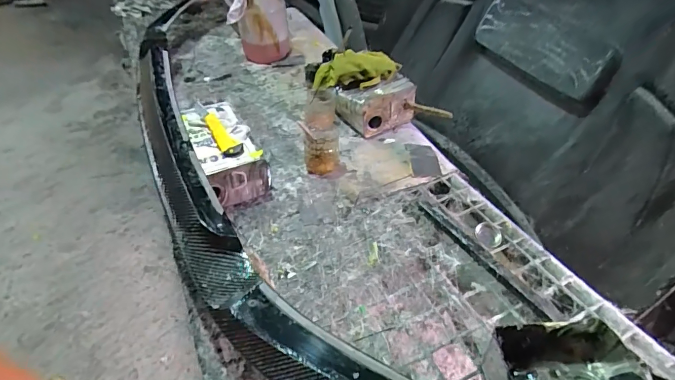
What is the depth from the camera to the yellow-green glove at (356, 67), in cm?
105.6
